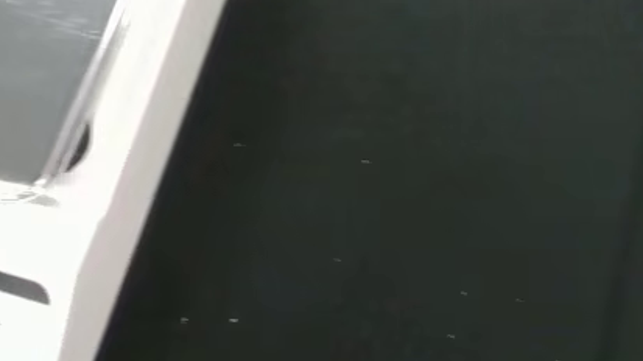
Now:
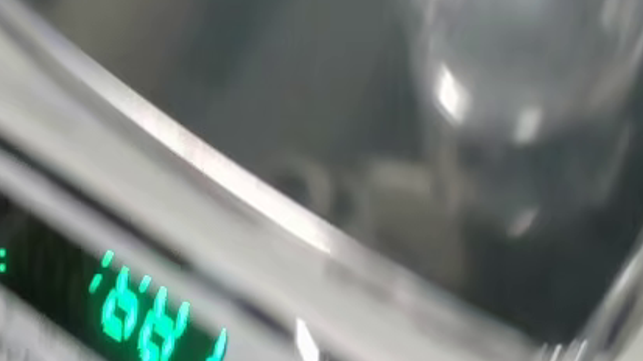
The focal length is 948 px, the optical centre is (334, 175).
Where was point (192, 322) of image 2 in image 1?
out of view
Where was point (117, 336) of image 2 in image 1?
out of view
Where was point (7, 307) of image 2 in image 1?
out of view
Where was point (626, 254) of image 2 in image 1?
[61, 116]
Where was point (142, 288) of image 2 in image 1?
out of view
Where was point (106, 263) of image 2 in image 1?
out of view
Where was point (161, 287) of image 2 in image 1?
out of view
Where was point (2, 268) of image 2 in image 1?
out of view
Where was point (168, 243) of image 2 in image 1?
out of view
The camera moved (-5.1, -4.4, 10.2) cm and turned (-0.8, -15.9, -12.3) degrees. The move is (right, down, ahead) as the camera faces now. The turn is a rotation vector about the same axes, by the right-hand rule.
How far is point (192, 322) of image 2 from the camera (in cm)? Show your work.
In image 1: out of view, so can't triangulate
Depth by eye ≈ 22.1 cm
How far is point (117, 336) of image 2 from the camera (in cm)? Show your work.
In image 1: out of view, so can't triangulate
Depth by eye ≈ 23.1 cm
